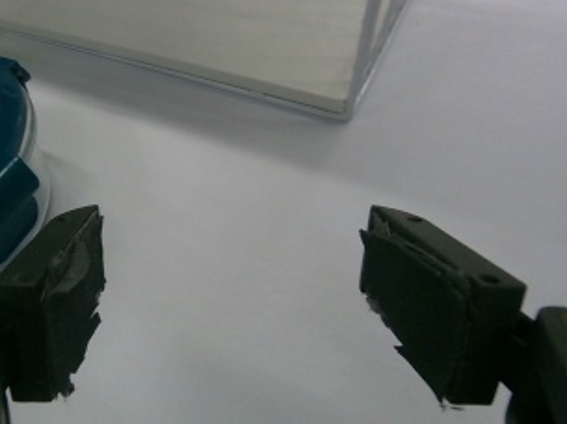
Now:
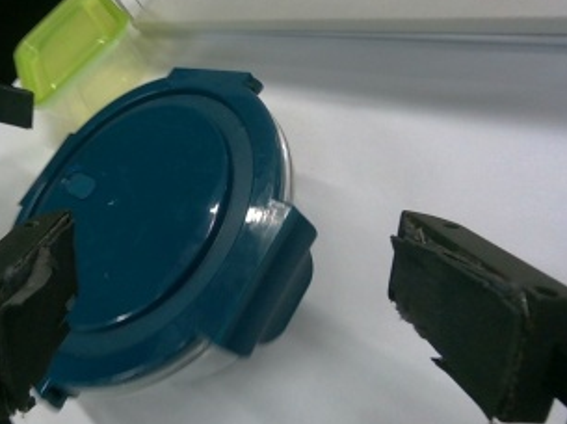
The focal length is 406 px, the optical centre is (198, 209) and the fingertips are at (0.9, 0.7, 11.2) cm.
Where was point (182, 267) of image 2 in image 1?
out of view
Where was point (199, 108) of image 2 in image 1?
out of view
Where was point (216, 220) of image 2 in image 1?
out of view
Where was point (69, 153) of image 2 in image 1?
out of view
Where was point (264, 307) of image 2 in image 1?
out of view
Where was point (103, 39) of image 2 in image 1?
out of view
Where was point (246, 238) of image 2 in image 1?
out of view
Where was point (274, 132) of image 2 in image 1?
[24, 107]
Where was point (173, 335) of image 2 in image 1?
out of view
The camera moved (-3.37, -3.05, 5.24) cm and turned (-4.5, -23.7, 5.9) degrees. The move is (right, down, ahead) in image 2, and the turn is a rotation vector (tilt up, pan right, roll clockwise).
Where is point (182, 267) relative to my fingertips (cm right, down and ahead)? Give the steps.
Same point in image 1: out of view, so can't triangulate
Estimated depth ≈ 14.0 cm
Right of the camera = (x − centre x) × depth / focal length = (182 − 198) × 14.0 / 406 = -0.6 cm
Down from the camera = (y − centre y) × depth / focal length = (267 − 209) × 14.0 / 406 = 2.0 cm
From the fingertips = (right, down, depth) − fingertips = (-0.6, 2.0, 14.0) − (0.9, 0.7, 11.2) = (-1.5, 1.3, 2.8) cm
Is that point where the fingertips would close? no
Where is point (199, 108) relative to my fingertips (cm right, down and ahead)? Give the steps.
Same point in image 1: out of view, so can't triangulate
Estimated depth ≈ 17.8 cm
Right of the camera = (x − centre x) × depth / focal length = (199 − 198) × 17.8 / 406 = 0.0 cm
Down from the camera = (y − centre y) × depth / focal length = (108 − 209) × 17.8 / 406 = -4.4 cm
From the fingertips = (right, down, depth) − fingertips = (0.0, -4.4, 17.8) − (0.9, 0.7, 11.2) = (-0.9, -5.1, 6.6) cm
Is that point where the fingertips would close? no
